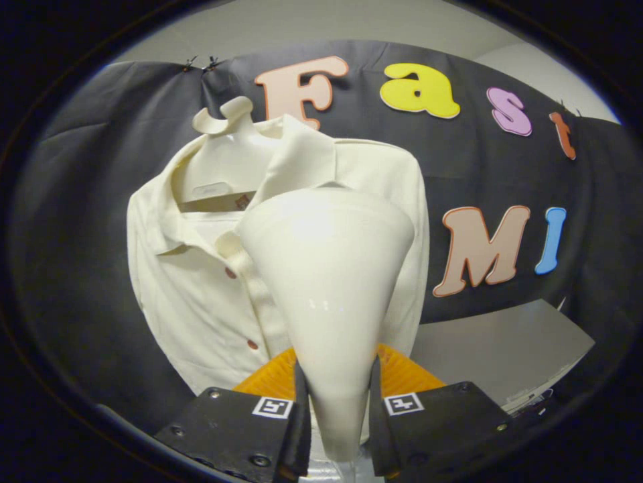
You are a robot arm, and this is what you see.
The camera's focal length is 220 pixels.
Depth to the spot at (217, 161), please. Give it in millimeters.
It's 185 millimeters away.

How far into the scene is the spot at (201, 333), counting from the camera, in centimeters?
It's 22.1 centimeters away.

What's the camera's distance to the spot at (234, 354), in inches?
The depth is 8.3 inches.

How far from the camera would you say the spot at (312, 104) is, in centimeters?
Its depth is about 46.0 centimeters.

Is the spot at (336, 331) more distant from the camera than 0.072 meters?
Yes.

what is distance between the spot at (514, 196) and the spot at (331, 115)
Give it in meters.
That's roughly 0.609 meters.

